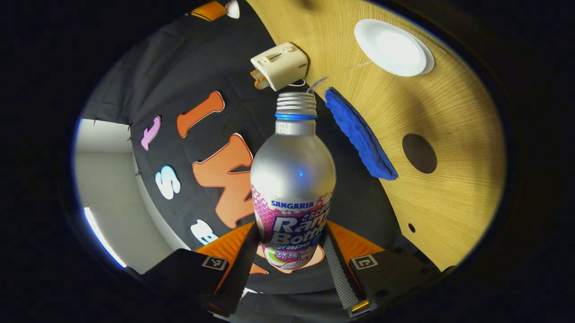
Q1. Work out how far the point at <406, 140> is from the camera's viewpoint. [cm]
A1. 20.1 cm, roughly.

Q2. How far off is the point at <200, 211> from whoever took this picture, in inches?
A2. Somewhere near 21.9 in.

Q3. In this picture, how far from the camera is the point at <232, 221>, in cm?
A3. 51.8 cm or so.

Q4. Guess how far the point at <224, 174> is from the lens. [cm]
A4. I'd estimate 52.9 cm.

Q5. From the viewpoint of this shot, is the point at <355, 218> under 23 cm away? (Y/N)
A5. N

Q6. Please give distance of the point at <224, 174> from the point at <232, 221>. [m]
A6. About 0.224 m apart.

